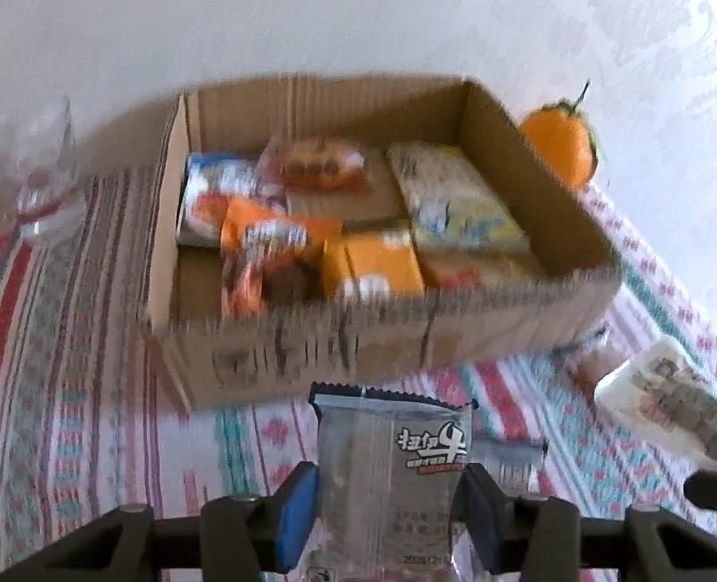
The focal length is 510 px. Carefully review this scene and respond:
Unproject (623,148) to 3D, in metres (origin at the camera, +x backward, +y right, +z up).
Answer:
(-0.522, 0.307, 0.177)

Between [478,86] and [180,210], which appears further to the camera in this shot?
[478,86]

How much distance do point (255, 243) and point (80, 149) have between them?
0.731 feet

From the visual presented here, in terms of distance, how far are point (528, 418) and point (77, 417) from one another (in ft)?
0.84

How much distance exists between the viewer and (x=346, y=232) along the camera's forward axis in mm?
339

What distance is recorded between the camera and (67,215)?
1.173ft

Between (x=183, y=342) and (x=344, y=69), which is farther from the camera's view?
(x=344, y=69)

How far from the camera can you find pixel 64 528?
0.20 metres

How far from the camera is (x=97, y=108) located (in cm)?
36.2

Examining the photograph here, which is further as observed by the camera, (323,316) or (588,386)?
(588,386)

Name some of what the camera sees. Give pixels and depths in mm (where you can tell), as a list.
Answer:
- dark label [391, 462]: 133 mm
- clear glass [32, 175]
- leaf [566, 107]: 396 mm
- white printed pouch [665, 401]: 180 mm
- cardboard box [384, 339]: 241 mm

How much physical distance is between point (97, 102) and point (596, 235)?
387 millimetres

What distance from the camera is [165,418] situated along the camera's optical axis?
25.3 cm

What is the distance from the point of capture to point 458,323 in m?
0.24

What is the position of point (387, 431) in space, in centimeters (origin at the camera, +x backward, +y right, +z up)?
(-14.1, 0.8, -4.0)

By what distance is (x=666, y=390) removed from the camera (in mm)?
184

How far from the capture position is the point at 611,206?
17.49 inches

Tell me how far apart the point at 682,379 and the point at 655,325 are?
0.16 metres
